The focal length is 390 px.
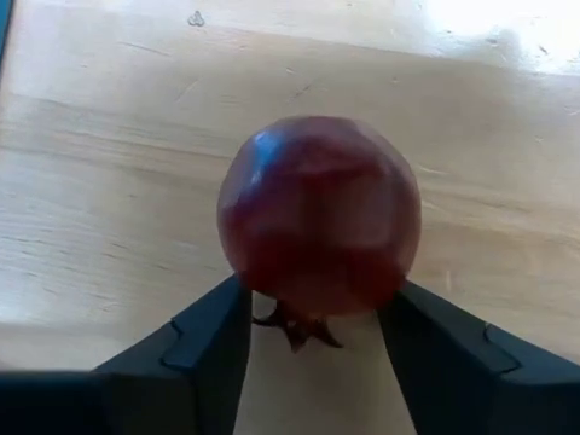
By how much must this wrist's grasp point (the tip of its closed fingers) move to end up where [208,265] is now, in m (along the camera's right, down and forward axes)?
(-0.032, -0.005, 0.009)

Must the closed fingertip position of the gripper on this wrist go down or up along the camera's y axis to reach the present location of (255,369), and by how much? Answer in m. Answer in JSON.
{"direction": "down", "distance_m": 0.022}

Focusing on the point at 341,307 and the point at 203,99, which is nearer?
the point at 341,307

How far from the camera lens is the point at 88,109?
0.467 feet

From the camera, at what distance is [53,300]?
0.387 ft

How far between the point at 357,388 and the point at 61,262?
0.098 metres

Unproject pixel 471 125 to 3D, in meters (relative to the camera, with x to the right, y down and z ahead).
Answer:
(0.060, -0.030, 0.130)

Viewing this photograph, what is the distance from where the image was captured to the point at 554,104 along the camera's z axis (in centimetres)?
13.1

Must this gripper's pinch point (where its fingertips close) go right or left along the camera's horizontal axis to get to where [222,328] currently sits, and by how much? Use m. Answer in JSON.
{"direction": "left", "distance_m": 0.019}

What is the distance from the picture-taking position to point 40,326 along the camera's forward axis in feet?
0.378

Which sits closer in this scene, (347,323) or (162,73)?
(347,323)

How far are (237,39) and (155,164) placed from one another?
5.9 cm

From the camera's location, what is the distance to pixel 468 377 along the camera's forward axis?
2.48 inches

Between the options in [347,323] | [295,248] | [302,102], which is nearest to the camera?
[295,248]

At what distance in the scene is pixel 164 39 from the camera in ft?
0.499

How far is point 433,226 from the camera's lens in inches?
4.69

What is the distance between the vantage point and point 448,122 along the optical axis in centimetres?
13.1

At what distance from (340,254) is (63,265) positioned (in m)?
0.093

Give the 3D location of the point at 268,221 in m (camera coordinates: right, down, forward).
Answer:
(-0.004, 0.001, 0.078)

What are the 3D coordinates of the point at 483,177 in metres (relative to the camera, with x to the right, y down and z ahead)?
(0.061, -0.013, 0.124)

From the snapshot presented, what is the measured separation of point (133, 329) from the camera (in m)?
0.113

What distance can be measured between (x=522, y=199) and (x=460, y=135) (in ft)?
0.090

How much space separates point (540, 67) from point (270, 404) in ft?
0.463

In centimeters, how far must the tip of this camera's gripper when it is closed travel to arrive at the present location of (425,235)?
3.8

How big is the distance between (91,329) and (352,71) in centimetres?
12.1

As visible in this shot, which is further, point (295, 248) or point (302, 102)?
point (302, 102)

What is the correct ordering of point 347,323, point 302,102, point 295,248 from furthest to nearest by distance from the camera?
point 302,102 → point 347,323 → point 295,248
